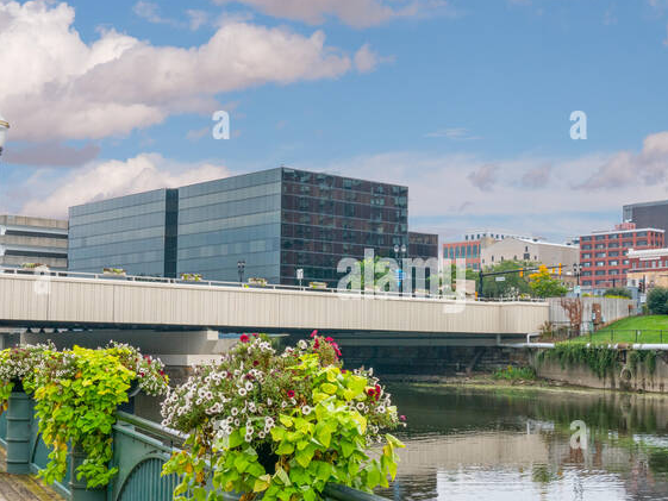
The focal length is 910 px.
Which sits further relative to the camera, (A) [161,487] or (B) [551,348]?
(B) [551,348]

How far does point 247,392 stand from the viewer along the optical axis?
4263 millimetres

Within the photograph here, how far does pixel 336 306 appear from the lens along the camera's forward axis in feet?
204

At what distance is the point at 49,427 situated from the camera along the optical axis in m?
8.23

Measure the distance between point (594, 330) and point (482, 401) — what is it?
24.4 meters

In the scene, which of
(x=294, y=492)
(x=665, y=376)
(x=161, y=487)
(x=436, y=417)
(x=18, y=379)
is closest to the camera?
(x=294, y=492)

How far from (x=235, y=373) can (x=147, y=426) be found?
304 centimetres

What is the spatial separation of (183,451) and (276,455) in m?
0.98

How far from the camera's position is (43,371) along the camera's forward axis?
31.0ft

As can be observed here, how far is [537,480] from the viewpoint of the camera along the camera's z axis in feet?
74.8

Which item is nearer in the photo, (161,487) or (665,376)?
(161,487)

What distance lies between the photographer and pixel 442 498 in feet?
66.6

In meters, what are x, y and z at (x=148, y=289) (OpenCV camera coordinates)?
(-11.21, 2.50, 56.54)

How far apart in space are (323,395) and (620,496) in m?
17.9

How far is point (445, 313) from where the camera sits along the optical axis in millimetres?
66924

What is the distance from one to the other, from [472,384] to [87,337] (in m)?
32.1

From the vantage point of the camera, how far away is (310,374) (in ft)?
14.3

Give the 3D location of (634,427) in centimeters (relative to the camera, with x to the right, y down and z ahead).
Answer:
(1239, 731, 3637)

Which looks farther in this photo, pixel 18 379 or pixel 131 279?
pixel 131 279

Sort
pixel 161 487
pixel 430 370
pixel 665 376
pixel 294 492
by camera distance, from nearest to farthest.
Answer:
pixel 294 492 → pixel 161 487 → pixel 665 376 → pixel 430 370

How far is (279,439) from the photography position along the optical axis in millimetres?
4079

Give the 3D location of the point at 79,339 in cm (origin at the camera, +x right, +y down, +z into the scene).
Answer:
(-2039, 733, 7480)

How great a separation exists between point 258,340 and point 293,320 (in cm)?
5698
